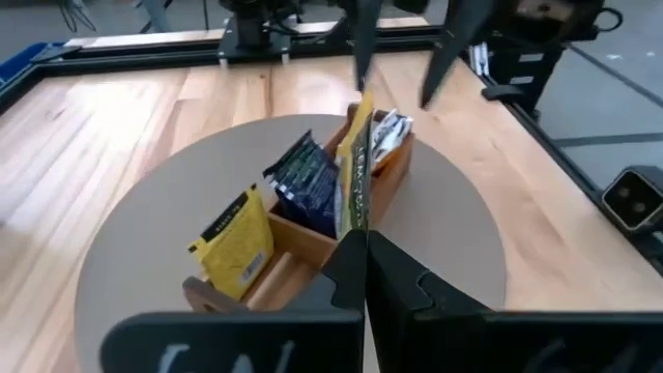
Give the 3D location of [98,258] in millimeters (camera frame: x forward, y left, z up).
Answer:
(299, 212, -62)

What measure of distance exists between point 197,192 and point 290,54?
0.346 metres

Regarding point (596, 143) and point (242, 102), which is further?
point (596, 143)

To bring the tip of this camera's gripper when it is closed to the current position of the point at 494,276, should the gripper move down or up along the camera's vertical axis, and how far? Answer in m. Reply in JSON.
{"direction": "down", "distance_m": 0.053}

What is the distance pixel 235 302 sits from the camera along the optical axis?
0.648ft

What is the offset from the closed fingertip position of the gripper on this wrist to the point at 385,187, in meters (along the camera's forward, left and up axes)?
(0.189, -0.036, 0.021)

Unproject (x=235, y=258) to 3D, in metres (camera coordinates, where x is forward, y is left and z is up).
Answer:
(0.236, 0.070, -0.049)

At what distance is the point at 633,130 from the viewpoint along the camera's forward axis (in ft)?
6.204

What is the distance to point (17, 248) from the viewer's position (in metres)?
0.310

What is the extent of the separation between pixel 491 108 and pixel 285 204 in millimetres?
357

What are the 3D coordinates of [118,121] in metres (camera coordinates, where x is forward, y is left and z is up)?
(0.464, 0.301, 0.095)

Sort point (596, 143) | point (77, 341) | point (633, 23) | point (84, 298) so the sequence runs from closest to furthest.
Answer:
point (77, 341) < point (84, 298) < point (596, 143) < point (633, 23)

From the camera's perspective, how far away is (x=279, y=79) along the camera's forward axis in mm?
545

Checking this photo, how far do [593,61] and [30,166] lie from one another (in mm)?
3149

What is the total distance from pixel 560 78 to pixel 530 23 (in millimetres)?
2690

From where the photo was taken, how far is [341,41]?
23.54 inches

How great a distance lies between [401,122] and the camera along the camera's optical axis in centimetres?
30.7

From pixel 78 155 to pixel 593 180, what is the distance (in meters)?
0.600

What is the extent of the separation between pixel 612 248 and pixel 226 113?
46.8 cm

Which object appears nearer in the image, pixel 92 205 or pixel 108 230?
pixel 108 230

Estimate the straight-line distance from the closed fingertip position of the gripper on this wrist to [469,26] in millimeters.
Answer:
129

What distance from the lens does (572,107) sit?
81.76 inches

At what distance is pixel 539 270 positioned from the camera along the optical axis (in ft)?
0.922

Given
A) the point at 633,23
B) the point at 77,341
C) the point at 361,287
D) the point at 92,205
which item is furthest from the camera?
the point at 633,23

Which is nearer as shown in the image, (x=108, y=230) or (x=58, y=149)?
(x=108, y=230)

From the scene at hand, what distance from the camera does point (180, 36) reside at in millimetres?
667

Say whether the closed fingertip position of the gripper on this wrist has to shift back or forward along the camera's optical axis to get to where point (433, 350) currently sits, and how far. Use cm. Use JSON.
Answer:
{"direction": "back", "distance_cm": 6.0}
